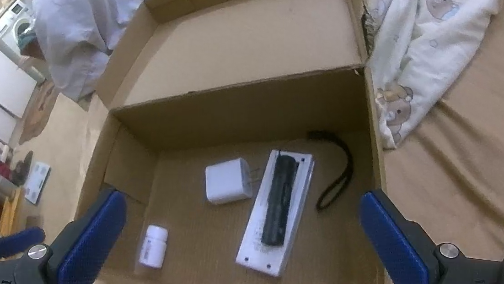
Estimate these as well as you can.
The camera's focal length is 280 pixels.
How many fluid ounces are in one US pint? 16 fluid ounces
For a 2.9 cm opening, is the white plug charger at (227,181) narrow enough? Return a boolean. false
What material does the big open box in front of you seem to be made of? Cardboard
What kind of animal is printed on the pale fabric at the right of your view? Cartoon bears
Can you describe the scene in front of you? I'm looking down into an open box that holds a small white bottle, a white plug charger and a black stick-like object with a wrist strap, lying on a white rectangular item. Fabric lies around the box, and the blue-padded fingers of my gripper show at the lower edges of the view. Some clutter is visible in the background on the left.
